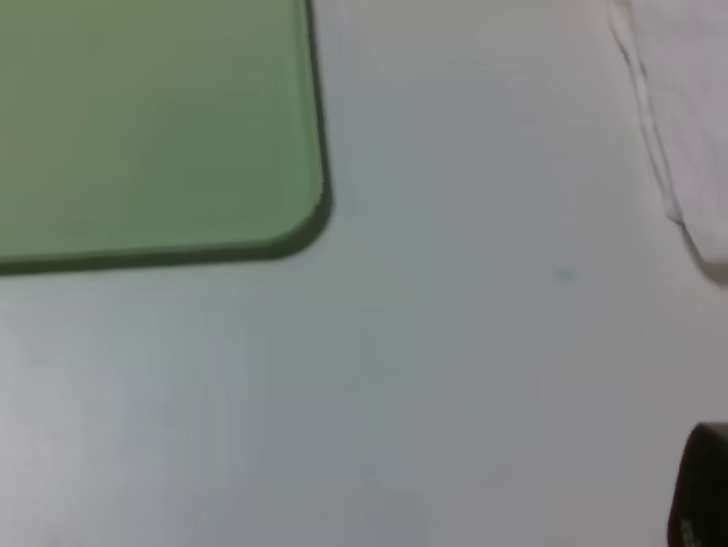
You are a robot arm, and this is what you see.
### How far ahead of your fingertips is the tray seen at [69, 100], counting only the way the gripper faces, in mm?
332

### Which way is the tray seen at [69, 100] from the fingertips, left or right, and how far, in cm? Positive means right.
-11

